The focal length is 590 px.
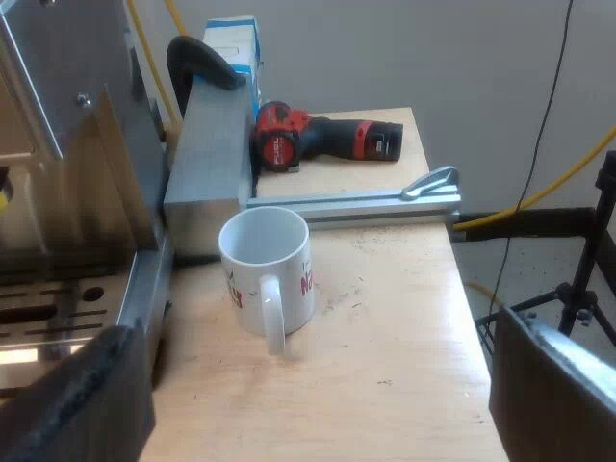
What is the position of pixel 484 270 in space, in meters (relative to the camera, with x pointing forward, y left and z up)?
(1.701, -0.485, -0.085)

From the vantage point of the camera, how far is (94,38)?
0.46m

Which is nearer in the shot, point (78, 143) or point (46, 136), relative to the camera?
point (46, 136)

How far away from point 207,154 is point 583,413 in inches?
23.87

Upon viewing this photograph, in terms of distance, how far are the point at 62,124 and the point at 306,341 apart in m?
0.28

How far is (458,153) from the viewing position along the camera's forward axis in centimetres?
154.5

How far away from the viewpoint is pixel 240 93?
76.0 centimetres

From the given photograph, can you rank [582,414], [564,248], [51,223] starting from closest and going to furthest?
[582,414], [51,223], [564,248]

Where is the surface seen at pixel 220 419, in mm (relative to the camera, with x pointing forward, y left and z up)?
(492, 80, -148)

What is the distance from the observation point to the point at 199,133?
69.1cm

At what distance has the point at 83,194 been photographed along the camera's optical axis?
54.0 cm

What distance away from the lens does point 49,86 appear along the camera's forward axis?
37.9 cm

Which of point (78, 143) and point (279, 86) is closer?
point (78, 143)

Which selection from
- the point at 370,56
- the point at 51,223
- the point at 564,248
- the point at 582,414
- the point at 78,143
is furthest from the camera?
the point at 564,248

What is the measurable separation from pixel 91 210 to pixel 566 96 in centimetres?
124.6

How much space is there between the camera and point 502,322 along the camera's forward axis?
106 mm

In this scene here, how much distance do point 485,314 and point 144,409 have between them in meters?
1.56

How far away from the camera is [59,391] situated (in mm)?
80

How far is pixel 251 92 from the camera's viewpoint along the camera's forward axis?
2.583 ft

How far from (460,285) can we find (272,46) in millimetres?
933

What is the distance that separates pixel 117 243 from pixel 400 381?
299 millimetres

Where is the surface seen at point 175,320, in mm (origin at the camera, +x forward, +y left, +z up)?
(579, 138, -77)
